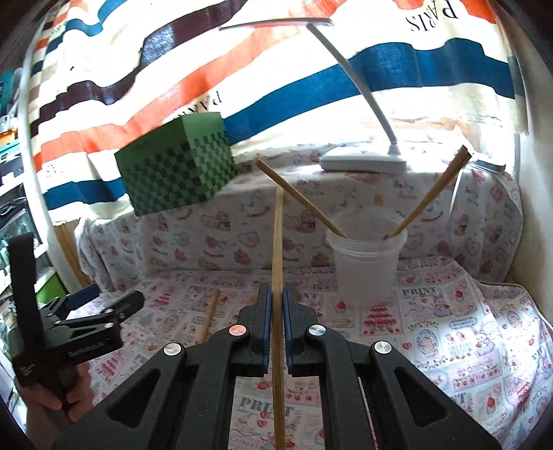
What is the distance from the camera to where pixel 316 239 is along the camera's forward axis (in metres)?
0.316

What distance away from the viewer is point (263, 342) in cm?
7.3

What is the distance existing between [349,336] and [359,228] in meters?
0.140

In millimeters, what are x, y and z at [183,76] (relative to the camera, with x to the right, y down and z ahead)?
(-180, -302, 295)

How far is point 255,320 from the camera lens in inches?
3.38

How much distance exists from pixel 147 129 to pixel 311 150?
0.331 metres

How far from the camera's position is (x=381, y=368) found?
0.181 ft

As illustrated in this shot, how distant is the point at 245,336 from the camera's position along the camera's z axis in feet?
0.247

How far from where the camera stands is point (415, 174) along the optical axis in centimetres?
23.5

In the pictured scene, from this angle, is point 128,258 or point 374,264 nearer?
point 374,264

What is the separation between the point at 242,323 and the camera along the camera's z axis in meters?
0.086

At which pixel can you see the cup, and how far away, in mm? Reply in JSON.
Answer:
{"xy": [366, 263], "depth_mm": 207}

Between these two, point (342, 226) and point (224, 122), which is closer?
point (342, 226)

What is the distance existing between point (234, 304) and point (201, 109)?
1.254 feet

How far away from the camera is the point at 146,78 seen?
257 mm

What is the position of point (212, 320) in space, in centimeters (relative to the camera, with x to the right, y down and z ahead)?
(-9.3, 12.4, 27.9)

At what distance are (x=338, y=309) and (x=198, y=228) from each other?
258mm

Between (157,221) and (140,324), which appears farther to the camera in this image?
(157,221)
